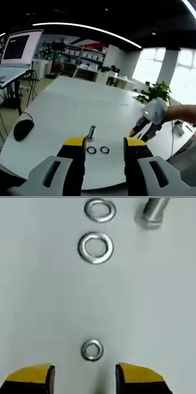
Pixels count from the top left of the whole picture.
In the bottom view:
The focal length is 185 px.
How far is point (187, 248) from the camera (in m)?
0.184
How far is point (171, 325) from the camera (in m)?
0.158
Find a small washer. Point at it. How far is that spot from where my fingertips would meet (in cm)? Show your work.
Where the fingertips would meet: pixel (92, 358), depth ~ 12.8 cm
Small washer: pixel (90, 350), depth ~ 15.2 cm
Ahead = object depth - fingertip depth = 15.2 - 12.8 = 2.4 cm
Right of the fingertips ~ 0.0 cm
Down from the fingertips ~ 0.3 cm
Straight-line distance = sqrt(ahead**2 + right**2 + down**2) = sqrt(2.4**2 + 0.0**2 + 0.3**2) = 2.4 cm
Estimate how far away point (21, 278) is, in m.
0.173
